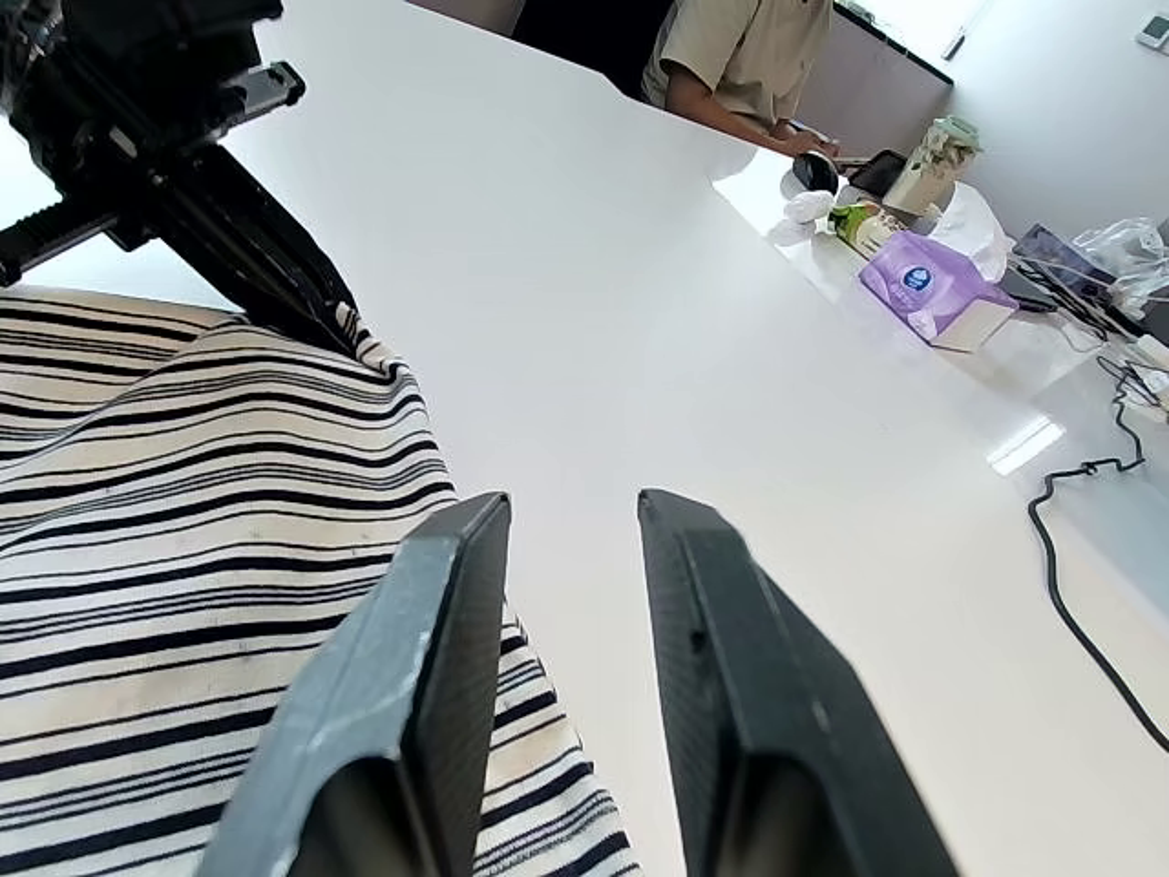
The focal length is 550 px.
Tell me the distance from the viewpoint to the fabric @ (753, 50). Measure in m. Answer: approx. 1.082m
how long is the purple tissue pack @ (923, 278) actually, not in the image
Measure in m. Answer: approx. 0.147m
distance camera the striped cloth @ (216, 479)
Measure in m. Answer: approx. 0.187m
